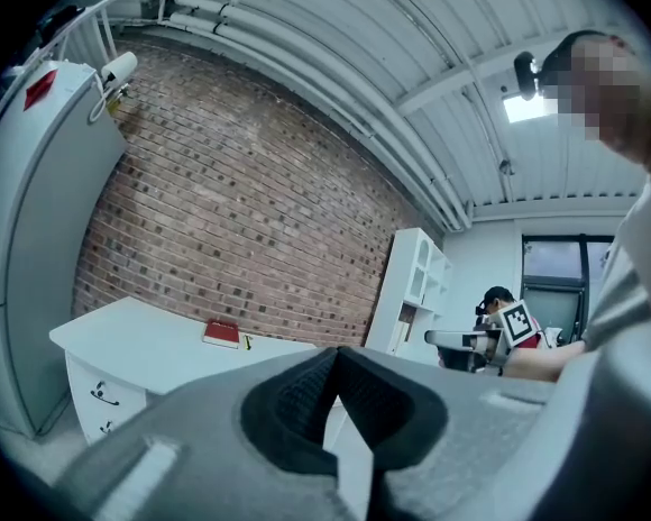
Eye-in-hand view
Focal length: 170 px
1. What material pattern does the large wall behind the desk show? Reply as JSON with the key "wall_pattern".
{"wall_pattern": "brick"}
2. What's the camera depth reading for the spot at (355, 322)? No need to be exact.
1418 mm
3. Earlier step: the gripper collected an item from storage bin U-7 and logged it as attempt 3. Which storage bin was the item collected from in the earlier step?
The item was collected from storage bin U-7.
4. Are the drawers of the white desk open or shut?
The drawers of the white desk are shut.
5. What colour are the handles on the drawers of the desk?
Black
